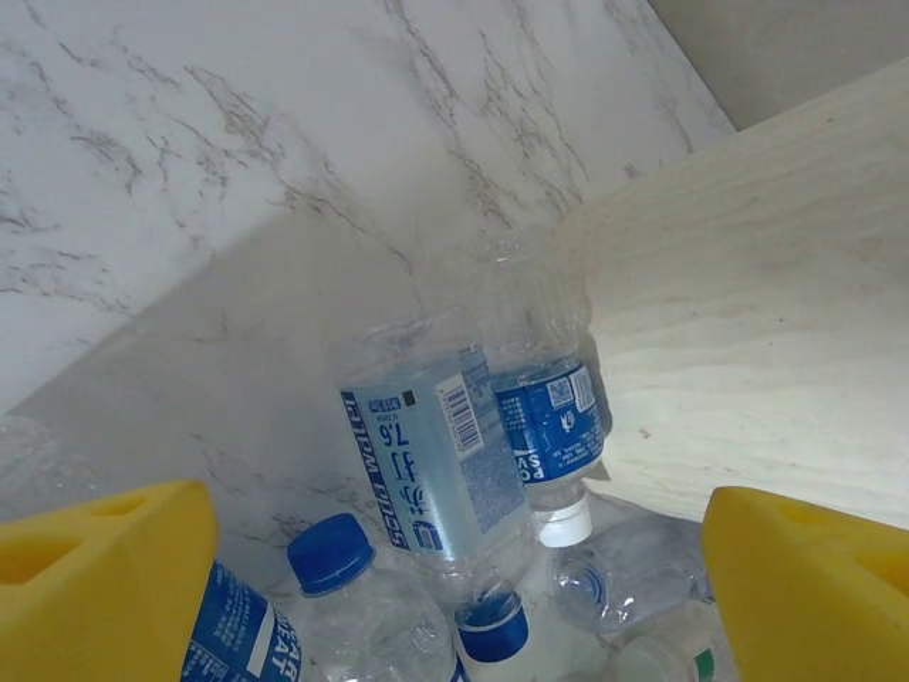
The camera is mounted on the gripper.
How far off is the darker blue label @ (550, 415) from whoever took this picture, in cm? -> about 25.8 cm
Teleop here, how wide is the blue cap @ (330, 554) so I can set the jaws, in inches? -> about 1.1 in
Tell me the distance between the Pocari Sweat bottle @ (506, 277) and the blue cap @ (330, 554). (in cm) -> about 18.6 cm
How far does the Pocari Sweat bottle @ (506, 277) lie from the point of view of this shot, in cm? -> about 33.1 cm
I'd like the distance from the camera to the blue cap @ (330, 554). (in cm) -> about 21.2 cm
